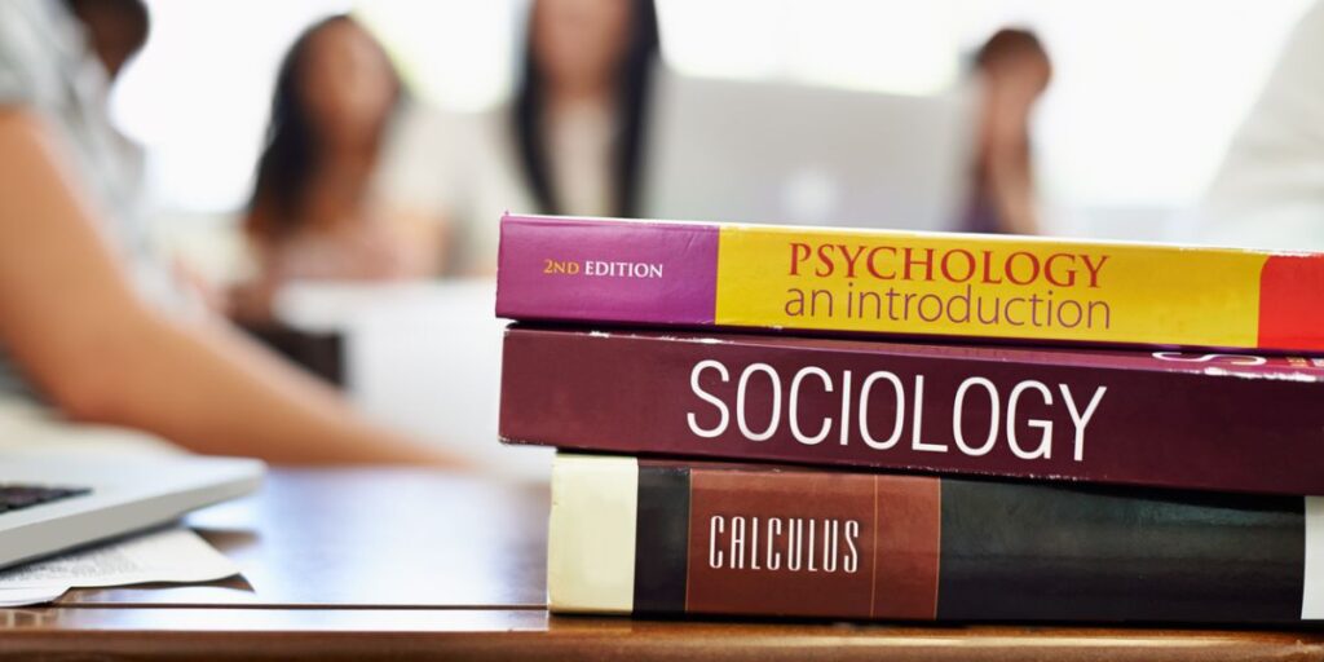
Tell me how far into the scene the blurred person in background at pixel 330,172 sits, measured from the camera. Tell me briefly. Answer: Maybe 240cm.
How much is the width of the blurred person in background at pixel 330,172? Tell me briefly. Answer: About 35cm across.
